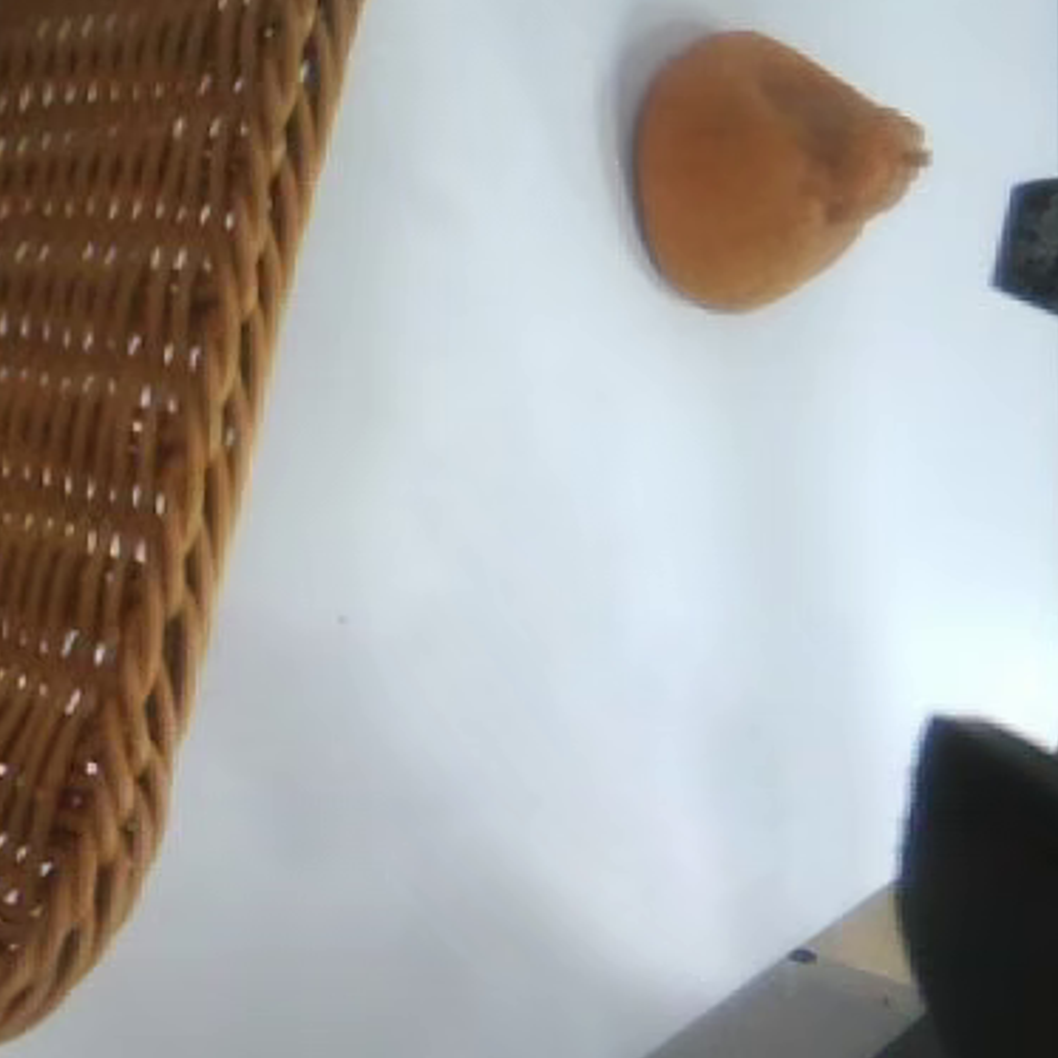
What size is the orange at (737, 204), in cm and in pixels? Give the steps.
Actual size: about 7.7 cm
Endpoints: (682, 297), (822, 66)
Size in the image = sqrt((822 - 682)^2 + (297 - 66)^2) = 270 px
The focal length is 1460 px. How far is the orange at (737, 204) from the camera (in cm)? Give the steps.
Depth = focal length * actual size / size in the image = 1460 * 7.7 / 270 = 41.6 cm
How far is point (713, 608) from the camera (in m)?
0.49
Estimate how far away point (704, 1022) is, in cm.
51.4
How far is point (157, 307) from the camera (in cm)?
23.3
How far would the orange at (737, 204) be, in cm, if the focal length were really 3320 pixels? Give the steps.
Depth = focal length * actual size / size in the image = 3320 * 7.7 / 270 = 94.7 cm
